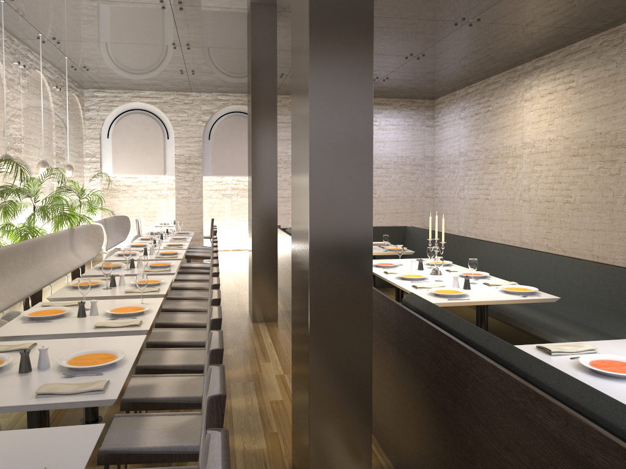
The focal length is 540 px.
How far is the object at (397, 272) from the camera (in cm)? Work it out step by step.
Edge pixels: (383, 272), (411, 272)
Real size ≈ 29.7 cm
Apparent size = 411 - 383 = 28 px
Distance from the camera = focal length × real size / apparent size = 540 × 29.7 / 28 = 572.8 cm
